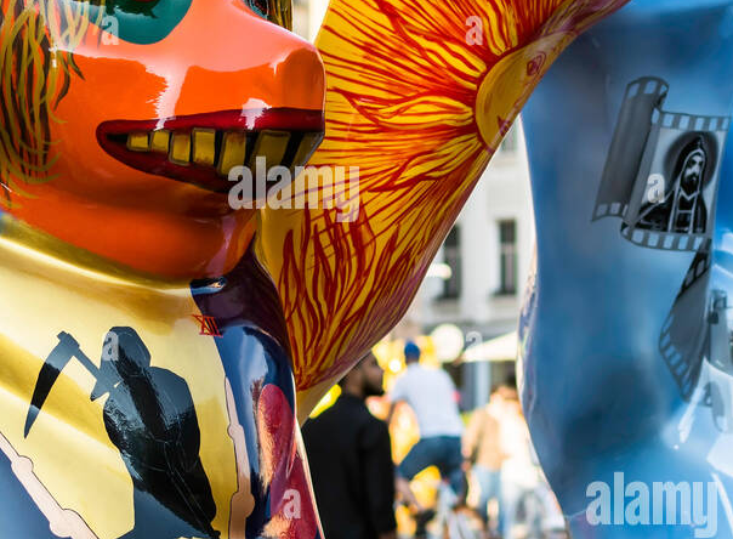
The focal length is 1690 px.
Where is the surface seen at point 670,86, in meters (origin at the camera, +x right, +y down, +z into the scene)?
(0.47, -0.28, 2.63)

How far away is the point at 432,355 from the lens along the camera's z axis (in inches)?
449

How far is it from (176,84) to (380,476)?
3.47m

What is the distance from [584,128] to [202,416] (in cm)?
95

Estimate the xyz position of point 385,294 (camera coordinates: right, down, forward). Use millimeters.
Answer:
(27, 36, 2473)

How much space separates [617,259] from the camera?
2676 mm

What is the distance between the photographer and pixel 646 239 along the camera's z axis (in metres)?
2.67

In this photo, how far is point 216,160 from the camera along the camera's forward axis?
1.93 metres

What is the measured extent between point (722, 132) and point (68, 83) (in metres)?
1.19

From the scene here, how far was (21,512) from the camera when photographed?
6.22 ft

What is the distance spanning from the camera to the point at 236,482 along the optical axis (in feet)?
6.58

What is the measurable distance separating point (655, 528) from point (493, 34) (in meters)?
0.88

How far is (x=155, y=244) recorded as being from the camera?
6.56 feet

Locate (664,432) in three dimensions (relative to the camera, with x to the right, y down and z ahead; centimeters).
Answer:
(48, 26, 274)

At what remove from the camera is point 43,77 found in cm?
194

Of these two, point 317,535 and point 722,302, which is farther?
point 722,302

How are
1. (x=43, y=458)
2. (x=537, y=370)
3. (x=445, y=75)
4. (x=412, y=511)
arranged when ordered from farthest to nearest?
(x=412, y=511) → (x=537, y=370) → (x=445, y=75) → (x=43, y=458)

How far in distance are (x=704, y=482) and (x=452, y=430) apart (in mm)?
7443

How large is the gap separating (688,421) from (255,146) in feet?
3.61

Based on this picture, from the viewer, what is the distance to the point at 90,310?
198 centimetres

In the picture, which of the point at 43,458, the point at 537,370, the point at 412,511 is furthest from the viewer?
the point at 412,511

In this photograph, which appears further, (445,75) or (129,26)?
(445,75)
